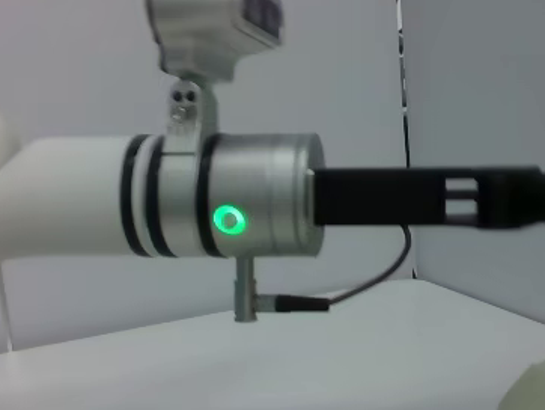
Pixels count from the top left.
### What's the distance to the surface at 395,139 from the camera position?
Roughly 90.7 cm from the viewpoint.

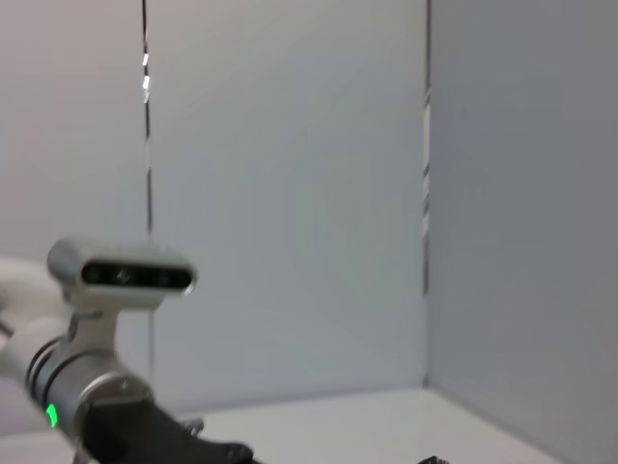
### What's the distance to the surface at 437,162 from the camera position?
Roughly 84.9 cm from the viewpoint.

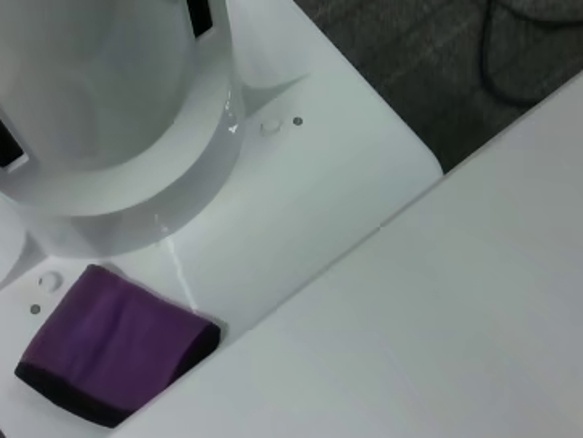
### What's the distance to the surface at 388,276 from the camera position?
Roughly 23.5 cm from the viewpoint.

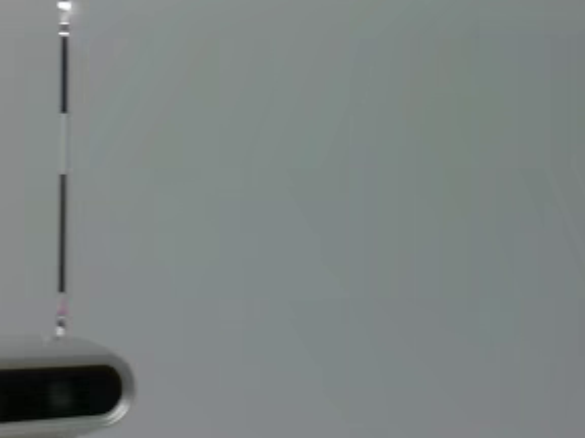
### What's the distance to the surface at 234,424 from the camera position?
Roughly 82.2 cm from the viewpoint.

